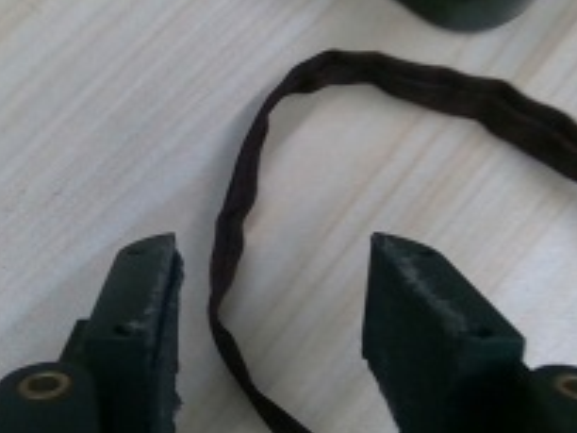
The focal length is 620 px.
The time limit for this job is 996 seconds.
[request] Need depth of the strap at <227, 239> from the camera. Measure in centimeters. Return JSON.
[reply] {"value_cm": 14.1}
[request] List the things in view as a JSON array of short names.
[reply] ["strap", "gripper jaws", "tabletop", "rounded object at the top edge"]
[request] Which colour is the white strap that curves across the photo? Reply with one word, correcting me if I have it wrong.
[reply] Black
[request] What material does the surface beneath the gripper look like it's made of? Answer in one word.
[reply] Wood
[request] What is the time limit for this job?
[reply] The time limit for this job is 996 seconds.
